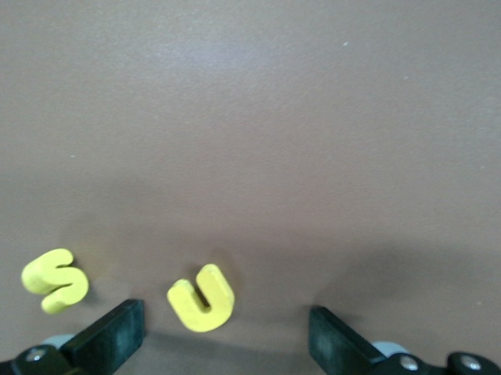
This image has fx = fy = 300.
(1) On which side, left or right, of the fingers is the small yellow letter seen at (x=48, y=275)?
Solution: left
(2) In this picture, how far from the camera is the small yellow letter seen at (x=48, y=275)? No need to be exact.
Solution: 123 millimeters
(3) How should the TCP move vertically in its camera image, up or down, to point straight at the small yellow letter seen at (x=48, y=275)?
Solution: up
